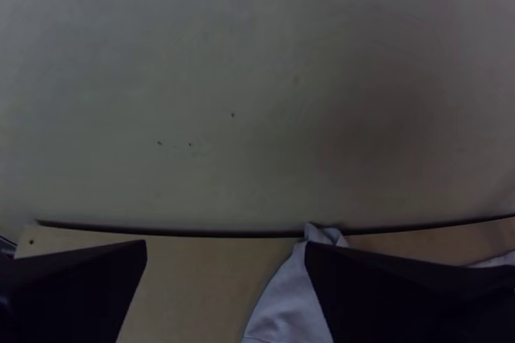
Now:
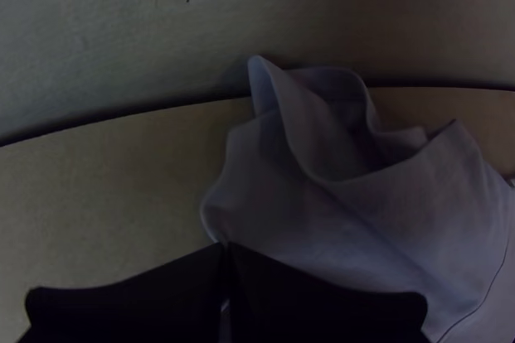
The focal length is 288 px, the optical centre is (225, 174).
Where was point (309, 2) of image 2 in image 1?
[309, 206]
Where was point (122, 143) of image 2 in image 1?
[228, 250]
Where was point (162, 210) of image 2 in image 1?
[244, 277]
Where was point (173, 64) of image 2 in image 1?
[252, 221]
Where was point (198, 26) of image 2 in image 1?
[267, 211]
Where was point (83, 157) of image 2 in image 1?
[210, 253]
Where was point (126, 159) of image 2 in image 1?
[230, 257]
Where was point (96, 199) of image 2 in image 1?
[217, 270]
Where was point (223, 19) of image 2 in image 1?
[276, 210]
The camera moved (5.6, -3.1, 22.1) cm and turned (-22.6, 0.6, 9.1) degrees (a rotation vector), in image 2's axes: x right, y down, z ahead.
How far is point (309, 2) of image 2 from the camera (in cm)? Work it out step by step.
In image 1: (309, 206)
Lens distortion: too large to triangulate
Depth ≈ 11.5 cm
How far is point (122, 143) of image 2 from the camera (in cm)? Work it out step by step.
In image 1: (228, 250)
Lens distortion: too large to triangulate
Depth ≈ 13.7 cm
